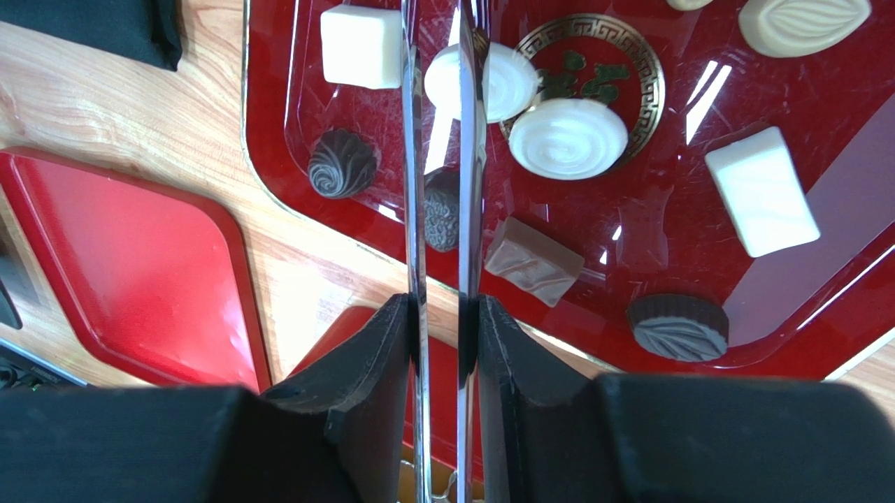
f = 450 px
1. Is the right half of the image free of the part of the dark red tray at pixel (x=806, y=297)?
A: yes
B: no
B
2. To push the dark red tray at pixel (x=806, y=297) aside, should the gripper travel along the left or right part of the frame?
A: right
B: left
A
